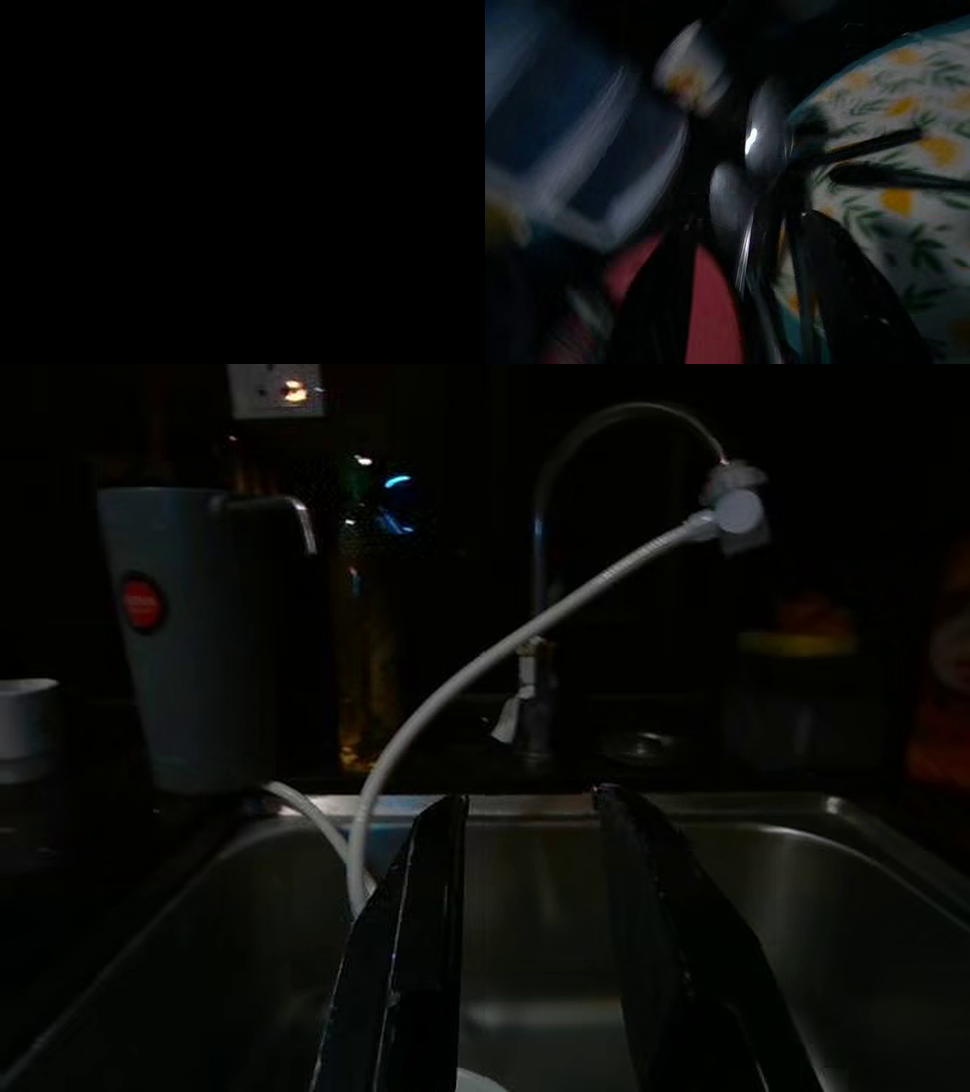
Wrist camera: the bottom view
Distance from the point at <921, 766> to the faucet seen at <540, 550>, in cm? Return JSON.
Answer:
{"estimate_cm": 36.1}
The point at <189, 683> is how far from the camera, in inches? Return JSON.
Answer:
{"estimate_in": 18.9}
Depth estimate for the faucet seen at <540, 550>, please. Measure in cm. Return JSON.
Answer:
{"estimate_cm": 52.1}
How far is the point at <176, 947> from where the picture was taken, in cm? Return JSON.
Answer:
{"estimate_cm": 39.1}
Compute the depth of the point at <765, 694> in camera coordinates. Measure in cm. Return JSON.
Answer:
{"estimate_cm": 53.9}
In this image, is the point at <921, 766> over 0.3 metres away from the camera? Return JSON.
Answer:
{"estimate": true}
